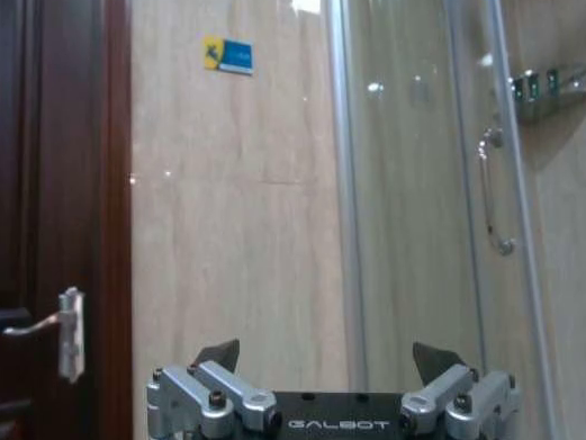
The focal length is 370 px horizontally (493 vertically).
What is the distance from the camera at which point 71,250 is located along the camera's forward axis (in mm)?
810

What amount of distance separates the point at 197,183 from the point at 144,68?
0.224m

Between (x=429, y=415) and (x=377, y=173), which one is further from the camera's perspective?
(x=377, y=173)

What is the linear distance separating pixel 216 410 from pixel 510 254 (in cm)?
58.1

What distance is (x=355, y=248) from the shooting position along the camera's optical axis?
0.912m

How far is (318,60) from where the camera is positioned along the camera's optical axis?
3.317 ft

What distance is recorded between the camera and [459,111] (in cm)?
65.1

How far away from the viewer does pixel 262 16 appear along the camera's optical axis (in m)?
0.964

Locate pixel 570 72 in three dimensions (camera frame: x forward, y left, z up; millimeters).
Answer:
(1234, -965, 384)

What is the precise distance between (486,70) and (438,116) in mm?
108

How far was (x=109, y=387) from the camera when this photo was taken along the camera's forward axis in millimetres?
710

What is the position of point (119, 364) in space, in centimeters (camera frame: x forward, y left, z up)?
(72.0, 33.7, -21.1)

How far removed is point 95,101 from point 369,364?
765 millimetres

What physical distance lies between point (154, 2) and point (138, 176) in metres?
0.312

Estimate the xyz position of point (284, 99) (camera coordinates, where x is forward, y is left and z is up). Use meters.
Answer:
(0.953, 0.023, 0.232)

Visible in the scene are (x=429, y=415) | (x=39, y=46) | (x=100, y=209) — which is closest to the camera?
(x=429, y=415)

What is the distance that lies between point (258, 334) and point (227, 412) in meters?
0.723

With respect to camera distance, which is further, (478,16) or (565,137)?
(565,137)

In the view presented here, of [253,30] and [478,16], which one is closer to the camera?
[478,16]

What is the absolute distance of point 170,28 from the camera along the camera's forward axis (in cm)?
86.9

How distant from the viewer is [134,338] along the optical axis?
0.747 meters

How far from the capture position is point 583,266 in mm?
1173

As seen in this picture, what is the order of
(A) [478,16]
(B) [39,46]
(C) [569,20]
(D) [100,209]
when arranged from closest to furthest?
(A) [478,16] < (D) [100,209] < (B) [39,46] < (C) [569,20]
